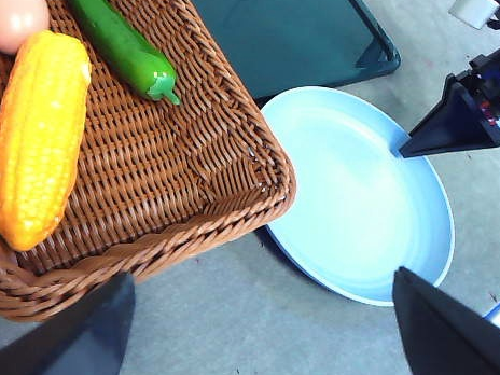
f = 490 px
Q: To move the tan egg at (12,3) to the centre of the picture, should it be slid left or right?
A: Right
Q: Should a gripper that must stay clear of the tan egg at (12,3) avoid moving right from the green pepper at (134,59), as seen by the camera?
A: No
Q: If the photo were read like a map with north at the top, which of the green pepper at (134,59) or the orange-yellow corn would be further north?
A: The green pepper
Q: If you stood in front of the camera facing into its lens, which hand would be on the side of the orange-yellow corn: left or right?
A: Right
Q: If you had to nudge the orange-yellow corn out of the gripper's reach, which direction, left or right, in the camera frame would you nudge it?
A: Left
